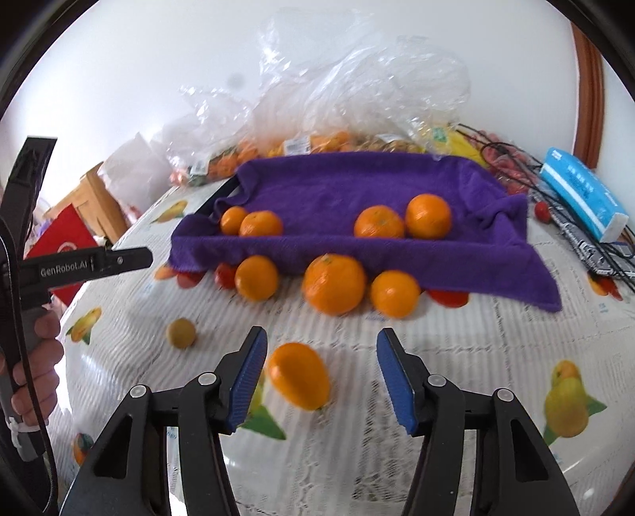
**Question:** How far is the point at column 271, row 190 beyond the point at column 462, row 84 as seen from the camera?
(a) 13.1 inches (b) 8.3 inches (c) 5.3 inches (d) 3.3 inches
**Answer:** c

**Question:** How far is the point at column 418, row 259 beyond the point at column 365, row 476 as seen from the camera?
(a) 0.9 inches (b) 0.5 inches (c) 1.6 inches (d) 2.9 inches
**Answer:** d

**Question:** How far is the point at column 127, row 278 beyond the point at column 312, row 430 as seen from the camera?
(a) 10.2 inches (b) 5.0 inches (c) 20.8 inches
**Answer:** b

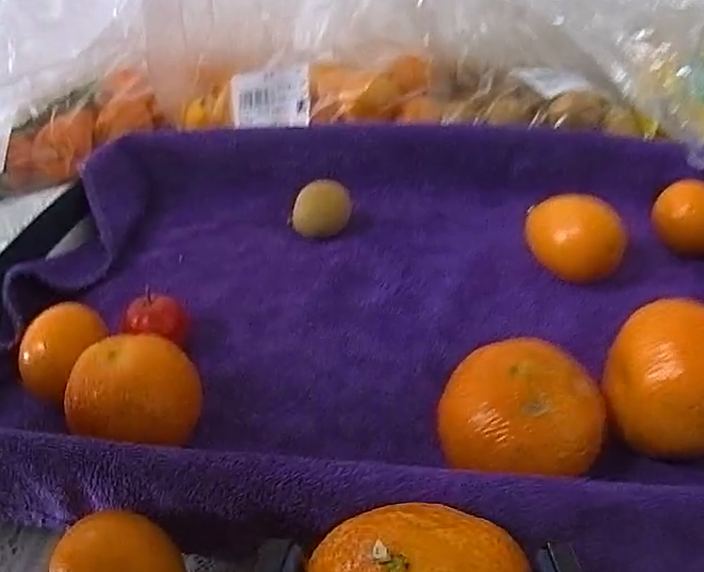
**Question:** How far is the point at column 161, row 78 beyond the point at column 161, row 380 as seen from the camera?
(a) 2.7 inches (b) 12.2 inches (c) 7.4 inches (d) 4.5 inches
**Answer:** c

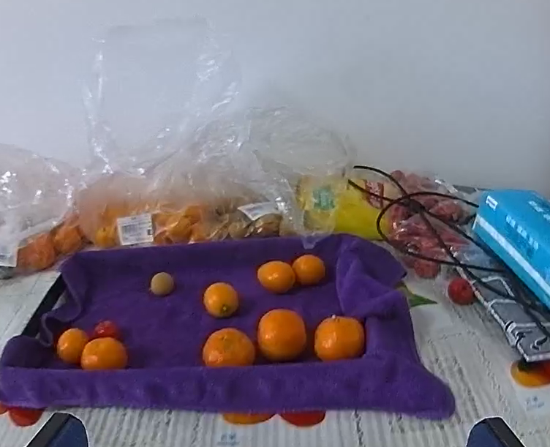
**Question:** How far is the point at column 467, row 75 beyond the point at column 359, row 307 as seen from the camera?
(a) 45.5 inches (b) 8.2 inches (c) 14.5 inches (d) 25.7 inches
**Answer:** b

